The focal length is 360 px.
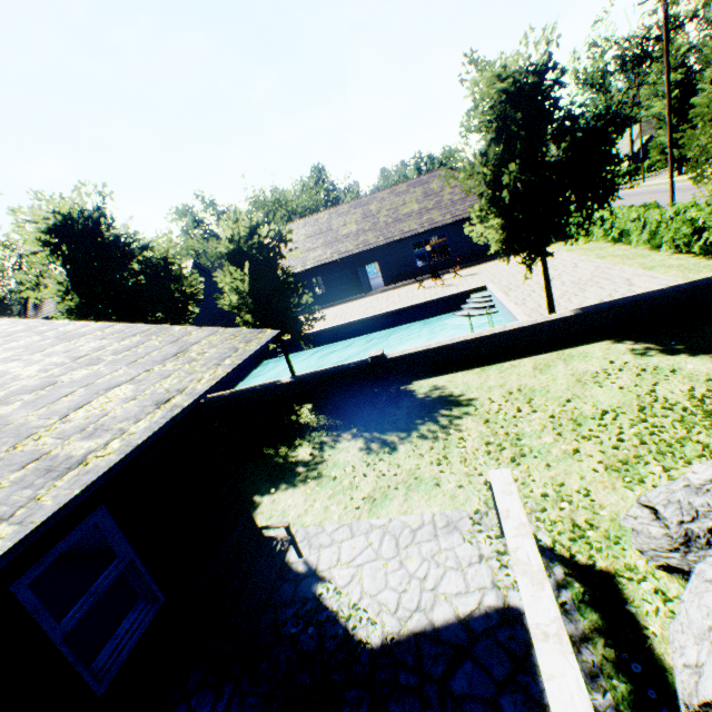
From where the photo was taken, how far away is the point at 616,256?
16.9 metres

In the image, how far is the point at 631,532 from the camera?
14.5 feet

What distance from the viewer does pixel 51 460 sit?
2.77 meters

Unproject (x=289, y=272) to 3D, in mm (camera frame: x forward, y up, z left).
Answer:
(12203, 2879, 2269)

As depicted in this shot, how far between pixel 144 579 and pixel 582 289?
15886 millimetres

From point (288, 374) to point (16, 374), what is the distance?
64.1 ft

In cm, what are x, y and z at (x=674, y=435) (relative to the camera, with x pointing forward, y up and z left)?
(582, -130, -521)

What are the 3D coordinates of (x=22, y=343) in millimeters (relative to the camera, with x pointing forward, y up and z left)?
(5434, 195, 5086)

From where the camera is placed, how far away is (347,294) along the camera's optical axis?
1233 inches

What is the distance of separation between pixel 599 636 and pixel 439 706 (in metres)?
1.78

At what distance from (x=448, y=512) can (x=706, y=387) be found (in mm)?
5462

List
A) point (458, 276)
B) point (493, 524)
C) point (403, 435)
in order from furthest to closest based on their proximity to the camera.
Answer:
point (458, 276) > point (403, 435) > point (493, 524)

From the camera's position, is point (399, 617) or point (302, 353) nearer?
point (399, 617)

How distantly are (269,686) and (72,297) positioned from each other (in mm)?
13477

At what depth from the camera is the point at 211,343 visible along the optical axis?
536 cm

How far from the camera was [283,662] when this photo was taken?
442 cm

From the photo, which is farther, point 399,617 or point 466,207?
point 466,207

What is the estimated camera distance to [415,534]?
5.59 m

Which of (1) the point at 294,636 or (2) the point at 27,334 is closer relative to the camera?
(1) the point at 294,636

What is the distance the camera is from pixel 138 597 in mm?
6156

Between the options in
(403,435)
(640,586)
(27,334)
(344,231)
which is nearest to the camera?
(640,586)

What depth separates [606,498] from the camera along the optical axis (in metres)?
5.13

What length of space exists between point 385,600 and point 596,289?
13582 millimetres
